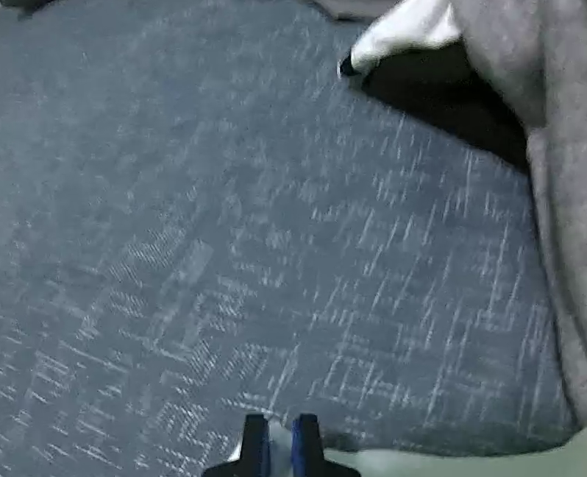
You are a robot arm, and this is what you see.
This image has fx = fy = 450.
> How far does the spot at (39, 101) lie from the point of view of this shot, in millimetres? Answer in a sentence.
The range from the camera to the spot at (39, 101) is 323 mm.
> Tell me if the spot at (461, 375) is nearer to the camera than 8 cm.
no
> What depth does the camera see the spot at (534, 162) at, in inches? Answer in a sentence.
Along the camera's viewing axis, the spot at (534, 162) is 6.4 in out.
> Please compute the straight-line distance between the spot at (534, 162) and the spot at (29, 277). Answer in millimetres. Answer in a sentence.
distance from the spot at (534, 162) to the spot at (29, 277) is roughly 237 mm
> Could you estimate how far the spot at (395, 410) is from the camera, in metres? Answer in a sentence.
The range from the camera to the spot at (395, 410) is 0.133 m.
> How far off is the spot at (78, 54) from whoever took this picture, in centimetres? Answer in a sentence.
Measured from the camera, the spot at (78, 54) is 36.1 cm away.
